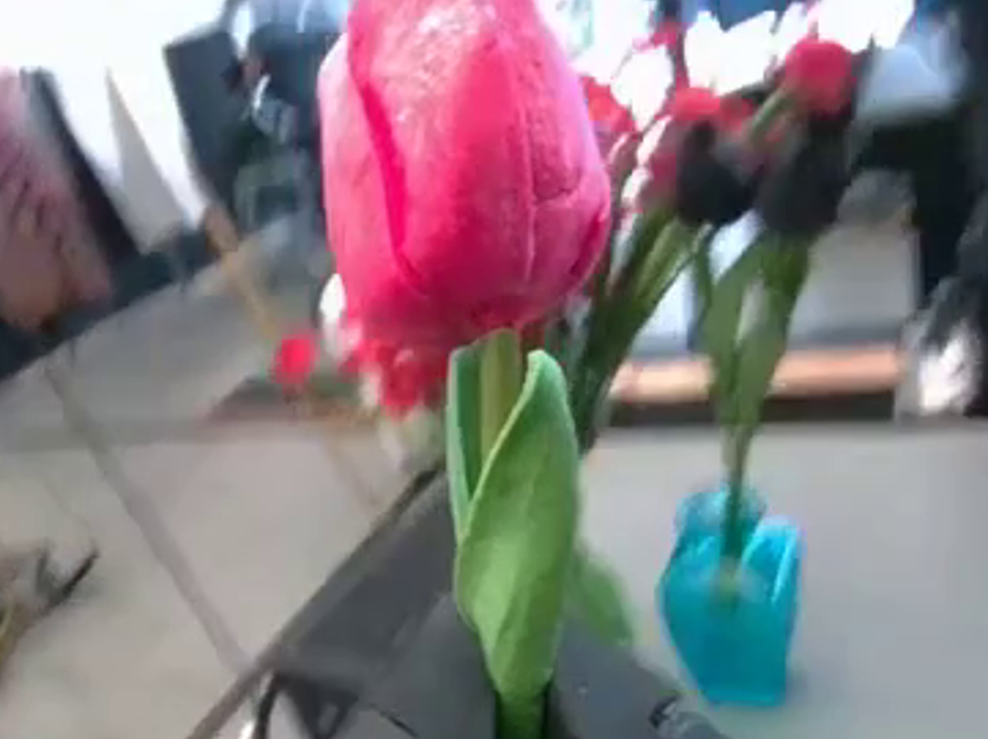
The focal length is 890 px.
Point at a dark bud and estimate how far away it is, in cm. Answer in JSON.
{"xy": [715, 171], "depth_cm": 32.3}
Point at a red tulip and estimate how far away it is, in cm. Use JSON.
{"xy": [463, 176], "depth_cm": 8.3}
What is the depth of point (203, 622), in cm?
267.7
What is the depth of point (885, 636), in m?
0.537
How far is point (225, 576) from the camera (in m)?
2.890
